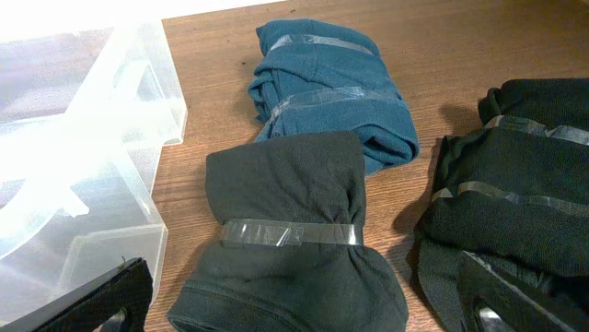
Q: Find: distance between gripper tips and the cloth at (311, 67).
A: 8.5 inches away.
